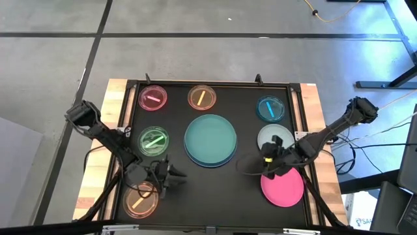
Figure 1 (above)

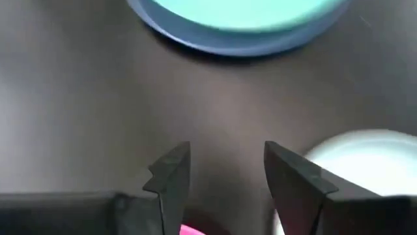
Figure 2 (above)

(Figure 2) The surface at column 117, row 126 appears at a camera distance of 8.7 in.
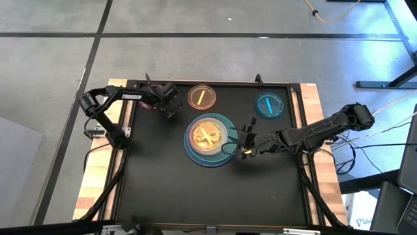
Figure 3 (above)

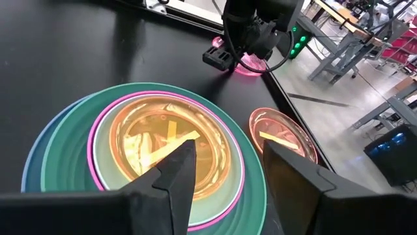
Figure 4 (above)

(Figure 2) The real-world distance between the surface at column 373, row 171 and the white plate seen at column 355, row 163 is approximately 0.7 in.
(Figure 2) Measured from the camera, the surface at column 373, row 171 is 7.6 in away.
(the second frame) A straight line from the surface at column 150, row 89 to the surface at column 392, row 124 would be 9.8 in long.
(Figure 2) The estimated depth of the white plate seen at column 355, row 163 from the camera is 7.6 in.
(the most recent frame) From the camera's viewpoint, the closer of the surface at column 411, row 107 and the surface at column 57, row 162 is the surface at column 57, row 162.
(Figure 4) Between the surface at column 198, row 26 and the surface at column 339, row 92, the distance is 121.7 in.
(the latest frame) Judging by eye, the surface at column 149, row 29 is 18.7 in from the camera.
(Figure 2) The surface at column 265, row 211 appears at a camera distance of 7.6 in.
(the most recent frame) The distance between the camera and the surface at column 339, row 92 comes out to 117.9 in.
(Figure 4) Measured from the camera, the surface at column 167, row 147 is 10.7 in away.
